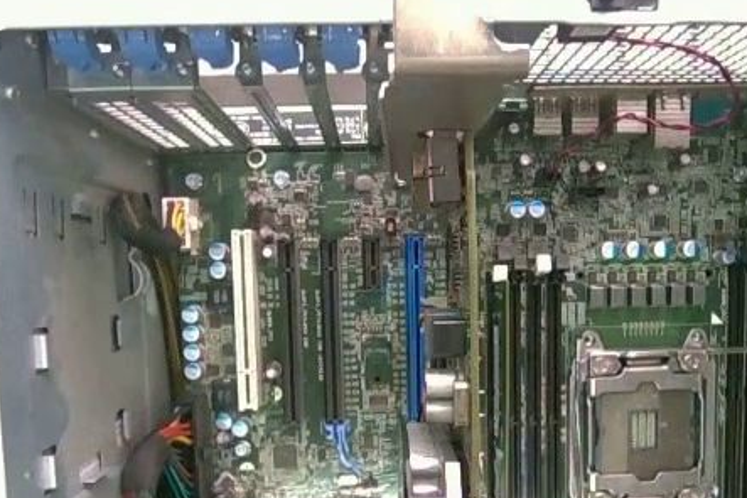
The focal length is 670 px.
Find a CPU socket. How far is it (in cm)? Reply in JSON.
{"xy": [639, 404], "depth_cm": 33.8}
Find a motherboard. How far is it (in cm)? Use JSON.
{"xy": [648, 269], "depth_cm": 33.4}
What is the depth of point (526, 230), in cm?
33.0
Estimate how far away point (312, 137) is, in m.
0.296
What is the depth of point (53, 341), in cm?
21.5
